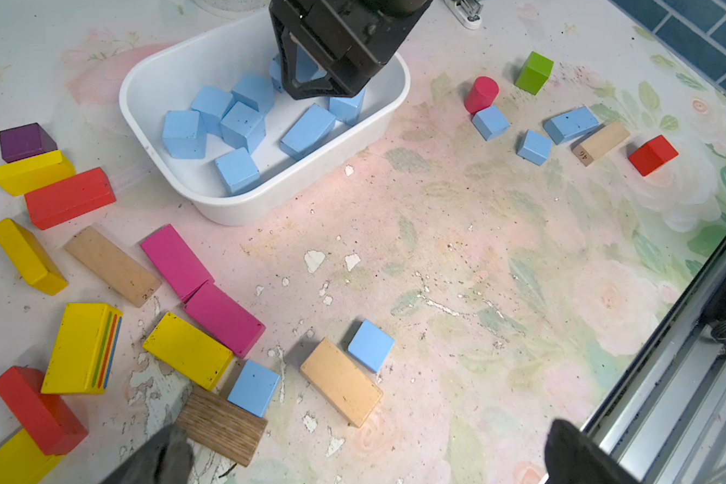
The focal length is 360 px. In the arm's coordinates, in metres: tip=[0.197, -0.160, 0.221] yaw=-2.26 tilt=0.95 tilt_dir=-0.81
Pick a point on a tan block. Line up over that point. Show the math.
Tan block: pixel (340, 382)
Going straight down, the gripper lands at: (321, 420)
Gap right in the picture ~ 0.010 m
Gap up in the picture ~ 0.024 m
Picture right, in the arm's axes = (cos(yaw), sin(yaw)) = (cos(-2.26), sin(-2.26)) = (-0.636, -0.772)
Picture up, in the arm's axes = (-sin(yaw), cos(yaw)) = (0.772, -0.636)
Move = gap right * picture right + gap up * picture up = 0.010 * (-0.636, -0.772) + 0.024 * (0.772, -0.636) = (0.012, -0.023) m
Target = tip + move = (0.197, -0.160) + (0.012, -0.023) = (0.209, -0.183) m
Distance to move = sqrt(0.012**2 + (-0.023)**2) = 0.026 m
Lined up before the move (within 0.02 m)? 0.026 >= 0.02, so no
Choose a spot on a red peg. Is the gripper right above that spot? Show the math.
Red peg: pixel (481, 94)
Going straight down, the gripper lands at: (321, 420)
Gap right in the picture ~ 0.162 m
Gap up in the picture ~ 0.305 m
Picture right, in the arm's axes = (cos(yaw), sin(yaw)) = (cos(-2.26), sin(-2.26)) = (-0.636, -0.772)
Picture up, in the arm's axes = (-sin(yaw), cos(yaw)) = (0.772, -0.636)
Move = gap right * picture right + gap up * picture up = 0.162 * (-0.636, -0.772) + 0.305 * (0.772, -0.636) = (0.132, -0.319) m
Target = tip + move = (0.197, -0.160) + (0.132, -0.319) = (0.329, -0.479) m
Distance to move = sqrt(0.132**2 + (-0.319)**2) = 0.345 m
Lined up (within 0.02 m)? 0.345 >= 0.02, so no
